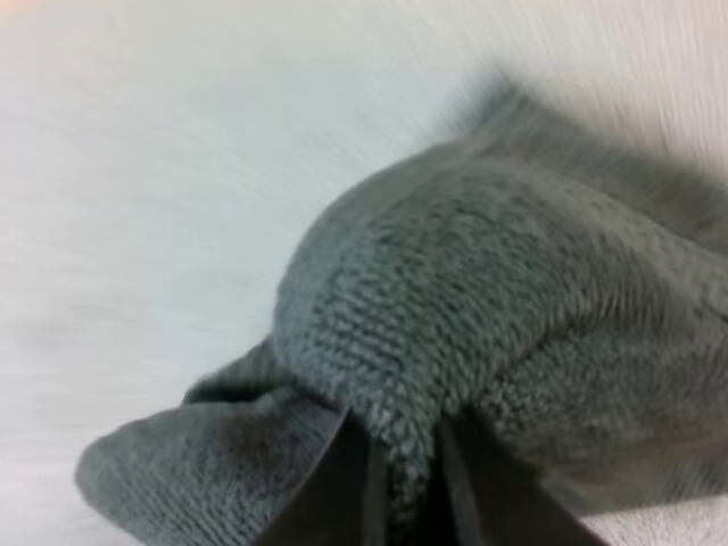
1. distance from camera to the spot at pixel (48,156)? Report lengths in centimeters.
34.5
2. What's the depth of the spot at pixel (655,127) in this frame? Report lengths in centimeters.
26.1
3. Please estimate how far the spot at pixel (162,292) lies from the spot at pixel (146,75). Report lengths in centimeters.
10.2
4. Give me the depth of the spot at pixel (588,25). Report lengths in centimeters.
26.3
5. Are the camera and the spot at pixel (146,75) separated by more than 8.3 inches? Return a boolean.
True
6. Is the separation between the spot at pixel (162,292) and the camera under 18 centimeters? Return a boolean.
False
